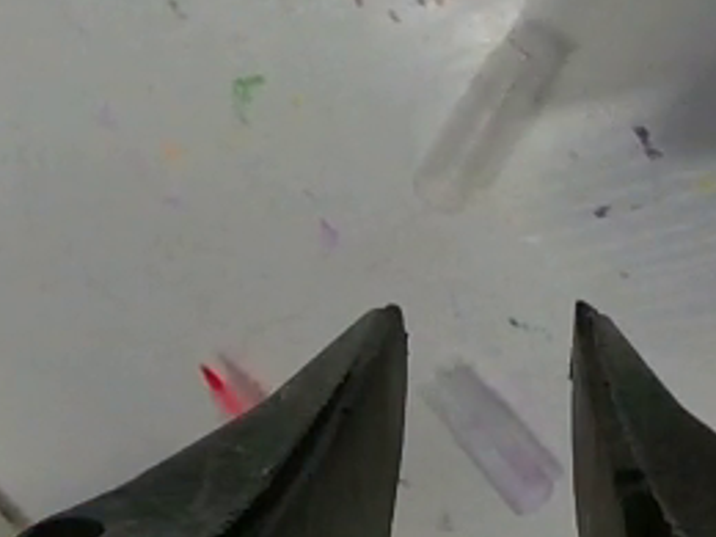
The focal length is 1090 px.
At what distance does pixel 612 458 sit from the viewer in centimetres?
9.7

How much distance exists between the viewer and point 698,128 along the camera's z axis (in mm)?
161

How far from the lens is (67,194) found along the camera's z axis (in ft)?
0.722

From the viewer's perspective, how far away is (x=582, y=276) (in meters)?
0.187

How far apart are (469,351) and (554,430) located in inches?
0.95

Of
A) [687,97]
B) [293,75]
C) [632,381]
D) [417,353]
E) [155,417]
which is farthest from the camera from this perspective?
[155,417]

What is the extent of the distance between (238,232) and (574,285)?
0.212ft

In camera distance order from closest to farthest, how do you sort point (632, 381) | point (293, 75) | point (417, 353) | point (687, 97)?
point (632, 381) → point (687, 97) → point (293, 75) → point (417, 353)

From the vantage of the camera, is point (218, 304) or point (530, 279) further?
point (218, 304)

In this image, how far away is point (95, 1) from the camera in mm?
189

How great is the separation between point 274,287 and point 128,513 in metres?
0.130

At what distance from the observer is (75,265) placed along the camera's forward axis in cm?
23.2

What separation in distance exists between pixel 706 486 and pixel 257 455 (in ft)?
0.127

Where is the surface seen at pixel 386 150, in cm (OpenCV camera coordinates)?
(0.5, -2.0, 18.6)

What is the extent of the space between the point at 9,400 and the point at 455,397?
0.372ft

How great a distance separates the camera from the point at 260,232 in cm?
20.8

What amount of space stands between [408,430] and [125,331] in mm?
64

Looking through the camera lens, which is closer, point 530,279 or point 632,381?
point 632,381

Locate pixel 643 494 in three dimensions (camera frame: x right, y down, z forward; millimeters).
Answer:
(23, 18, 86)

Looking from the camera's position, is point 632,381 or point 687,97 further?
point 687,97

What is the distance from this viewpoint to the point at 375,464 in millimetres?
132

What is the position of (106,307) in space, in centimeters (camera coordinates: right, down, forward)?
(-5.1, 0.8, 23.7)

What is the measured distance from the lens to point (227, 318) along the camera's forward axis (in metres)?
0.225
